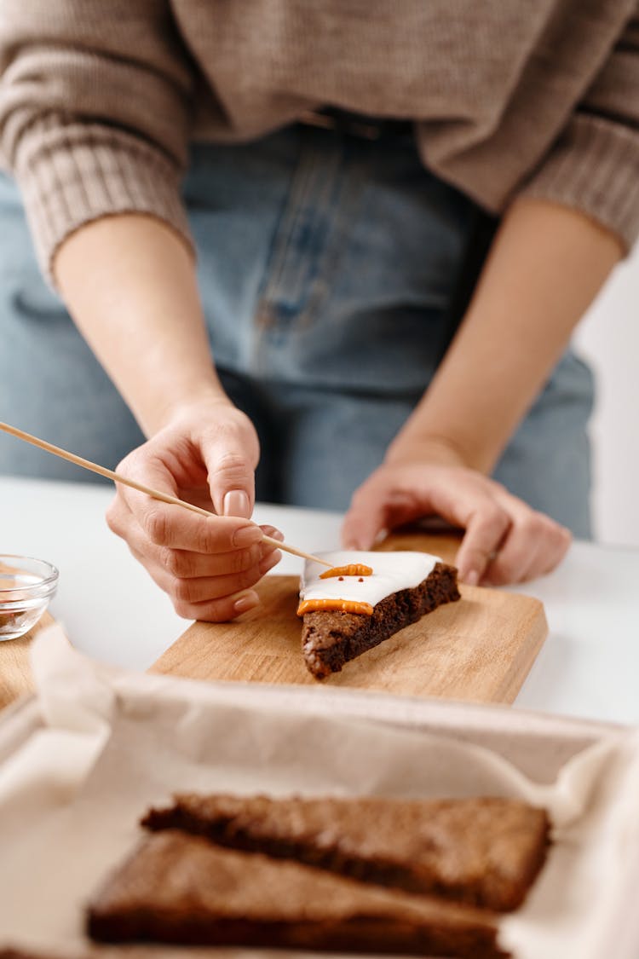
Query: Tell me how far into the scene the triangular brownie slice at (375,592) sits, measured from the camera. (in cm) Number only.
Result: 82.3
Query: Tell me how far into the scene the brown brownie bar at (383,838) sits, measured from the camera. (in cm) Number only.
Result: 60.4
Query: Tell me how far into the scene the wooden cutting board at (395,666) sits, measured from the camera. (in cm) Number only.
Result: 78.9
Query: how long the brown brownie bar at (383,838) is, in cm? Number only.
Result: 15.1
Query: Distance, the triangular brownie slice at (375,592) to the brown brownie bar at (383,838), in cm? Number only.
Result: 23.2
